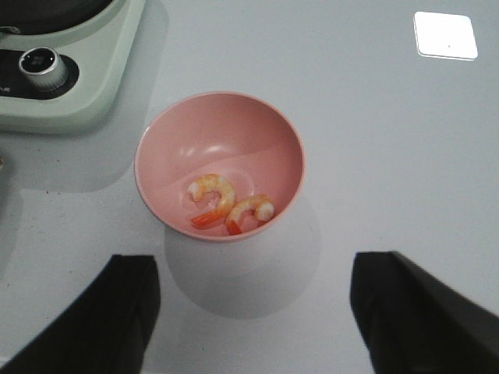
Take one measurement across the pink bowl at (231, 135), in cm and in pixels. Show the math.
Actual size ≈ 13.0 cm
Edges: (185, 234), (254, 97)
Size in pixels = √((254 - 185)² + (234 - 97)²) = 153 px
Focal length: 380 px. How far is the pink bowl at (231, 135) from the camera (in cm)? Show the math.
Depth = focal length · actual size / size in pixels = 380 · 13.0 / 153 = 32.3 cm
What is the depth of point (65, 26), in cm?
35.8
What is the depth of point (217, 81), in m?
0.413
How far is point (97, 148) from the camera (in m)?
0.373
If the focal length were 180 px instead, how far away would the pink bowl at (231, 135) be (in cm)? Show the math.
Depth = focal length · actual size / size in pixels = 180 · 13.0 / 153 = 15.3 cm
